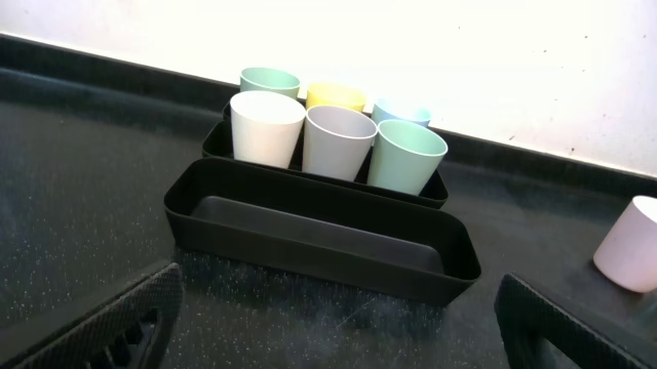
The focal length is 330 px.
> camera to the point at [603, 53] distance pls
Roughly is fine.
The point at [603, 53] is at a depth of 43 centimeters.
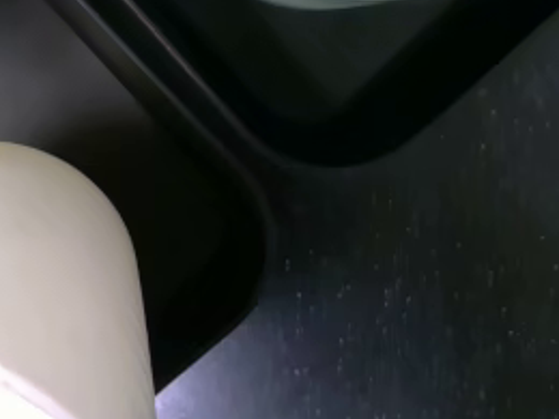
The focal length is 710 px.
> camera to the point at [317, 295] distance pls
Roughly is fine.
The point at [317, 295] is at a depth of 17 centimeters.
